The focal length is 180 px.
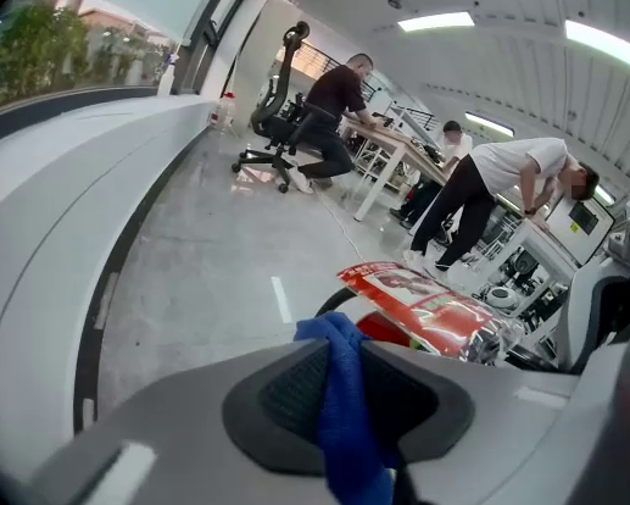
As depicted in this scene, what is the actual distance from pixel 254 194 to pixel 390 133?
1137 mm

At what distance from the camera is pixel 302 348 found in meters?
0.095

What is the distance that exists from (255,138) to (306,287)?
2534 mm

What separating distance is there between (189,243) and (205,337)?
0.370m

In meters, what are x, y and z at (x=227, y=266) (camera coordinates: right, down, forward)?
(-0.313, 0.050, 0.635)

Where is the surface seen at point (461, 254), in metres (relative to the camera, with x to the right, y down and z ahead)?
(1.035, 0.015, 1.066)

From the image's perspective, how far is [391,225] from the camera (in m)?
1.936

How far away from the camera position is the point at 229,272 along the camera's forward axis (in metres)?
0.622

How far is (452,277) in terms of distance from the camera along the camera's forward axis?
1598 millimetres

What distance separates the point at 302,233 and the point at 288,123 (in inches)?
32.86

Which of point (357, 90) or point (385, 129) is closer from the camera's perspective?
point (357, 90)

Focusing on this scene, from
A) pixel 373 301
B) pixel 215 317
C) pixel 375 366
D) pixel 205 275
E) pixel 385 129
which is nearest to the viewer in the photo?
pixel 375 366

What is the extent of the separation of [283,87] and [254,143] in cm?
129.6

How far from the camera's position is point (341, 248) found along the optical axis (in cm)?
106.5

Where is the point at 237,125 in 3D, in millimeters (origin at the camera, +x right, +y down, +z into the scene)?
(-960, -1489, 1872)

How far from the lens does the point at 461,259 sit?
2.346 meters

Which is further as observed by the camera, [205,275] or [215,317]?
[205,275]

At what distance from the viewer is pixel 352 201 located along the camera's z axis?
192.9cm

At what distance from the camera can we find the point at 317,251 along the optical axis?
93.4 centimetres

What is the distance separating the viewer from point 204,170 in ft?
3.608

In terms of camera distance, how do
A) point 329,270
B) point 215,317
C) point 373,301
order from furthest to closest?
point 329,270
point 215,317
point 373,301

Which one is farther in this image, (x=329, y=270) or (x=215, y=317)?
(x=329, y=270)

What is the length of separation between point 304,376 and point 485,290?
7.571ft
